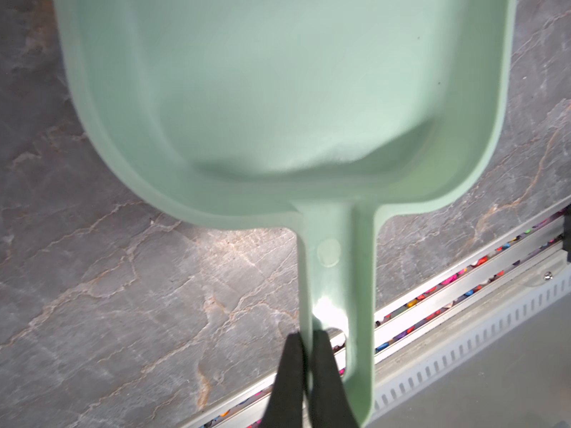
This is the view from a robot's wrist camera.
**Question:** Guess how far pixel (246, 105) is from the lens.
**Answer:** 0.095 m

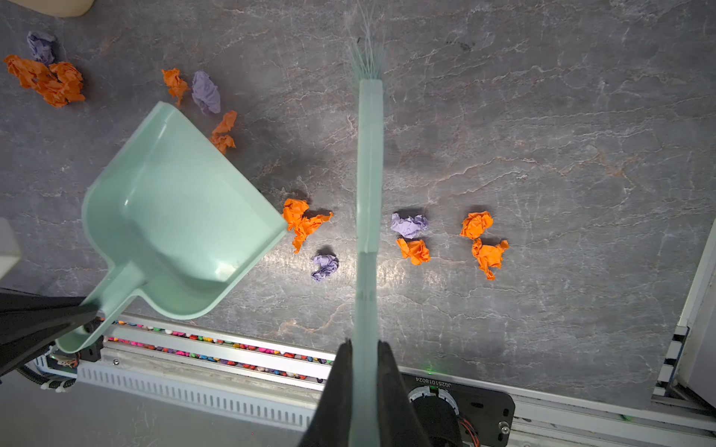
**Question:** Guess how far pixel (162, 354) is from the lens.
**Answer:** 0.385 m

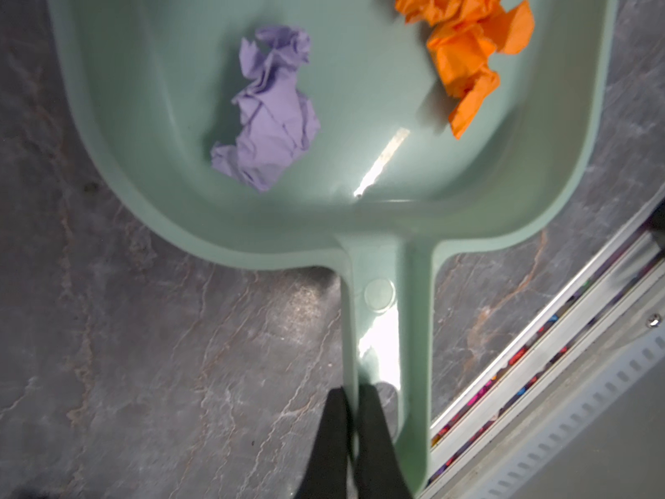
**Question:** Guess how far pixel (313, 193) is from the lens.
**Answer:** 0.103 m

